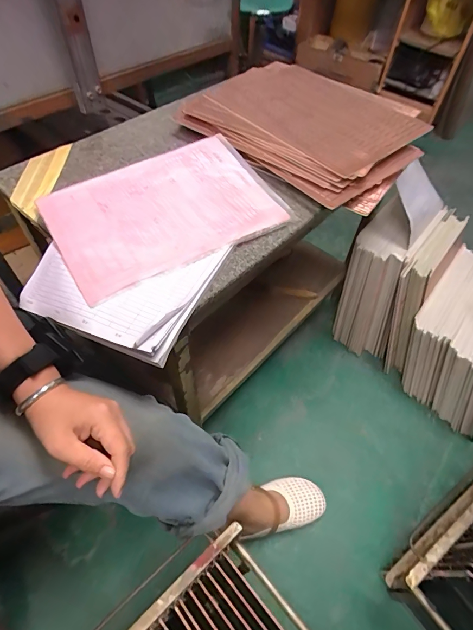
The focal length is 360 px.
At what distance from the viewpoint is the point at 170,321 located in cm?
38.6

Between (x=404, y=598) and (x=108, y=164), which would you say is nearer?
(x=108, y=164)

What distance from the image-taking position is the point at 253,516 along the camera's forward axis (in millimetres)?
654

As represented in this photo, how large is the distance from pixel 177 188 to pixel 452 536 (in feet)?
2.209

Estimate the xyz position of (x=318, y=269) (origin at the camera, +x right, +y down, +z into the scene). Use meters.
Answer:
(0.211, -0.116, 0.914)

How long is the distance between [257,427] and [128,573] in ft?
1.261

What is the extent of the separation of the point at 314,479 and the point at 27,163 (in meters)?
0.825

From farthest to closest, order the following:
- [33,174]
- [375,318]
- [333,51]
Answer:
[333,51], [375,318], [33,174]

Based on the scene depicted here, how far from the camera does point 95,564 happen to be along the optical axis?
69.7 cm

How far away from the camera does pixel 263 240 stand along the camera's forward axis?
19.41 inches

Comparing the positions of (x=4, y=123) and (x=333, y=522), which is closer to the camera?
(x=4, y=123)

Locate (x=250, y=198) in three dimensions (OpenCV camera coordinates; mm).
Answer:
(20, -172, 528)

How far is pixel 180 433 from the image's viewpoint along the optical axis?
1.398 ft

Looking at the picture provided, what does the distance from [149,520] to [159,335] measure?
0.531 metres

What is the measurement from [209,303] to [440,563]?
0.513m

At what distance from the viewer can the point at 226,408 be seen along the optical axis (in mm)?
863

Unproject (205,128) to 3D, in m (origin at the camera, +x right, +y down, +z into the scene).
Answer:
(-0.053, -0.318, 0.609)

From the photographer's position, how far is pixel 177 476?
1.388ft

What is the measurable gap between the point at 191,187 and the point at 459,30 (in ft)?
6.090

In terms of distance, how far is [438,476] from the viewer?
2.608ft

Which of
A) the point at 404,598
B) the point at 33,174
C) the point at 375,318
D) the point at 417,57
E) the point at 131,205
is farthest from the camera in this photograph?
the point at 417,57

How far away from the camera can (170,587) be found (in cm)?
50.7
